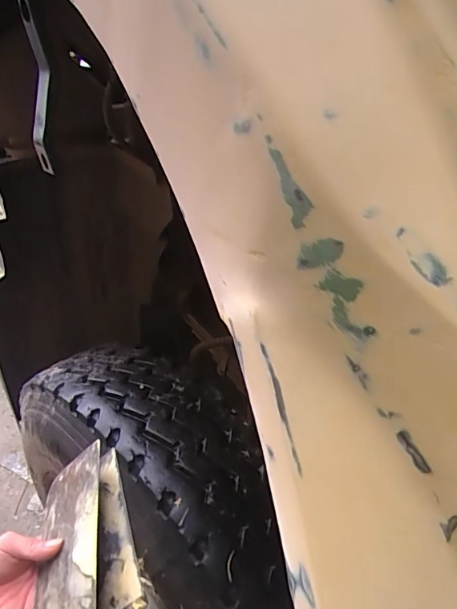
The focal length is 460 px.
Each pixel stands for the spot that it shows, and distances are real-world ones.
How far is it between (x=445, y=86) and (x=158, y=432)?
0.621 metres

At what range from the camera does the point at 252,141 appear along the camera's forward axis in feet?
0.728

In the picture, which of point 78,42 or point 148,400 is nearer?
point 148,400

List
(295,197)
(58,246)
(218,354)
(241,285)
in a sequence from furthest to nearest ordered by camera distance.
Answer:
1. (218,354)
2. (58,246)
3. (241,285)
4. (295,197)

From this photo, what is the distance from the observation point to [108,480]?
0.481m

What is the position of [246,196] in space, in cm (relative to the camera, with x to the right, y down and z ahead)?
(0.8, -5.3, 23.6)

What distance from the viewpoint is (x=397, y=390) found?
253 millimetres

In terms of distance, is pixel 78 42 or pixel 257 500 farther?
pixel 78 42

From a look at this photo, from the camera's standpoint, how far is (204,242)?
10.68 inches

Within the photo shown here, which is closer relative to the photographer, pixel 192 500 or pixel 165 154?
pixel 165 154

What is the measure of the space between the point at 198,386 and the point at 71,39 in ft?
2.686

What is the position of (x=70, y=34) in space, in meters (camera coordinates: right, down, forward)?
(-0.346, -0.585, 1.047)

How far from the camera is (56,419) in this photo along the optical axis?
2.715ft

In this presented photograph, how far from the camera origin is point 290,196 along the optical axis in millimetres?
223

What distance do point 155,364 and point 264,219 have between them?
2.184ft

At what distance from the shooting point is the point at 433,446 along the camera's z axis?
263mm

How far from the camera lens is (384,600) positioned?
286 millimetres

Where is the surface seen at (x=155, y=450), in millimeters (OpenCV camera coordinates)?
(-114, 227, 699)

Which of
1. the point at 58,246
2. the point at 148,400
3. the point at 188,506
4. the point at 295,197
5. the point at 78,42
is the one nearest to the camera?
the point at 295,197

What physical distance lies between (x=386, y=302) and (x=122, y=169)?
0.924m

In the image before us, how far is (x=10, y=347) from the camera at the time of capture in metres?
1.214

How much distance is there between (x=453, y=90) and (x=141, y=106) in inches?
6.45

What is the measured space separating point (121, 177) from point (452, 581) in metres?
0.974
